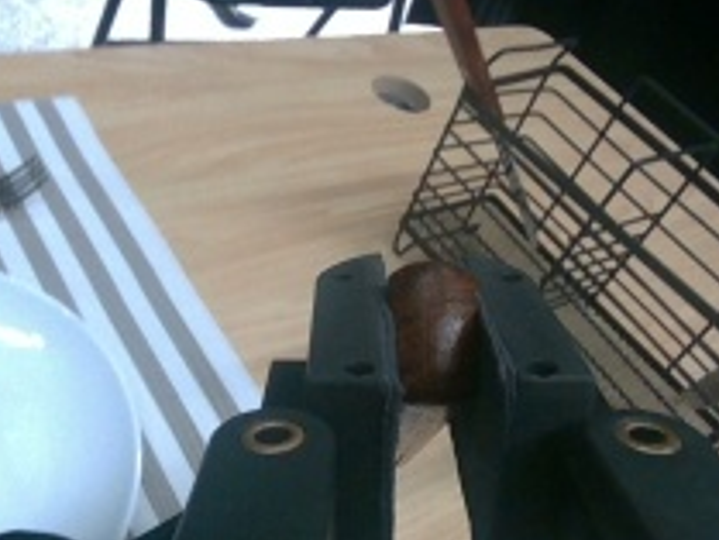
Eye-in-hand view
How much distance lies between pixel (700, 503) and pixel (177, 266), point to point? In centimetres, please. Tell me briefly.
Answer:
Roughly 36.3 cm.
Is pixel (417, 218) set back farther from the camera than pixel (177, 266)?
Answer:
Yes.
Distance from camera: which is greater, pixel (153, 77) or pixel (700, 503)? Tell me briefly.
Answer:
The more distant is pixel (153, 77).
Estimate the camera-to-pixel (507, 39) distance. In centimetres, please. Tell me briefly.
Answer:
Estimated at 73.8 cm.
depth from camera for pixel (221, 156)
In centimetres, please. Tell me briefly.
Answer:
47.7 cm from the camera.
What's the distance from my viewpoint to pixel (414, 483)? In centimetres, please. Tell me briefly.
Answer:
Somewhere near 35.2 cm.
